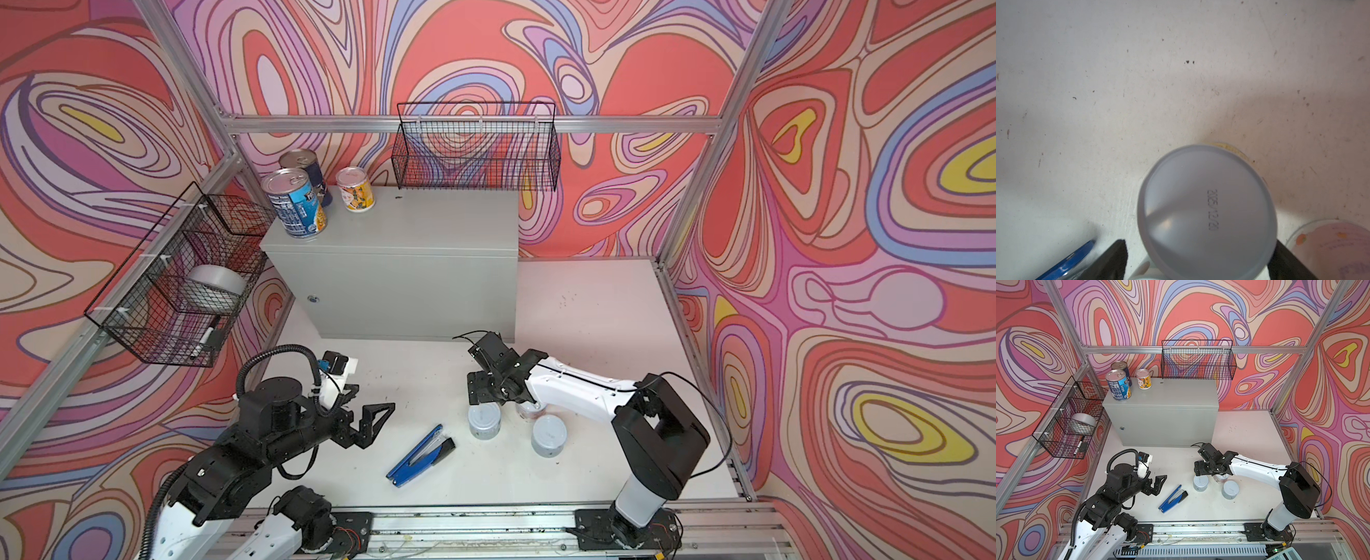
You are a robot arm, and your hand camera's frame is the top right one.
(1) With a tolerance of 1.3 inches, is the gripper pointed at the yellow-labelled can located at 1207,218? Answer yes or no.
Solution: Yes
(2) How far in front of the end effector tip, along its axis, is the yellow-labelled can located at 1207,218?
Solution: It's 0.006 meters.
